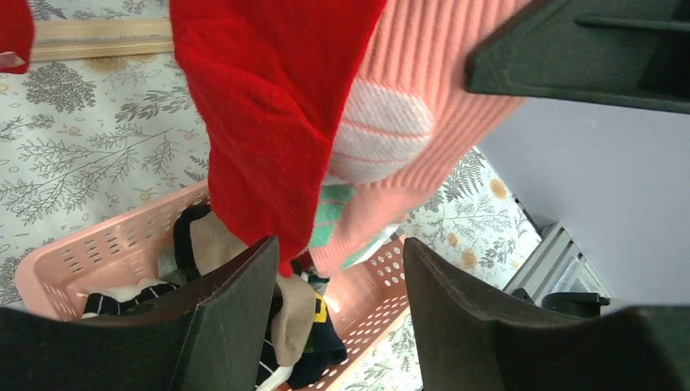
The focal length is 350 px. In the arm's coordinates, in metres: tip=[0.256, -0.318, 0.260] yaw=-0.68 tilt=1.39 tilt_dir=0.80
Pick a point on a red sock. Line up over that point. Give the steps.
Red sock: pixel (260, 122)
Where the gripper would land: (229, 324)
Gap right in the picture ≈ -0.045 m (measured in the arm's xy plane; from this camera angle, the point appears right of the landing spot)
Gap up in the picture ≈ 0.030 m
Picture right, in the arm's axes = (cos(yaw), sin(yaw)) = (cos(-0.68), sin(-0.68)) = (0.778, -0.629)
Picture up, in the arm's axes = (-sin(yaw), cos(yaw)) = (0.629, 0.778)
Move = gap right × picture right + gap up × picture up = -0.045 × (0.778, -0.629) + 0.030 × (0.629, 0.778) = (-0.016, 0.052) m
Target = tip + move = (0.256, -0.318) + (-0.016, 0.052) = (0.240, -0.266) m
Length of the move = √((-0.016)² + 0.052²) = 0.054 m
Already lined up (within 0.02 m)? 0.054 ≥ 0.02, so no
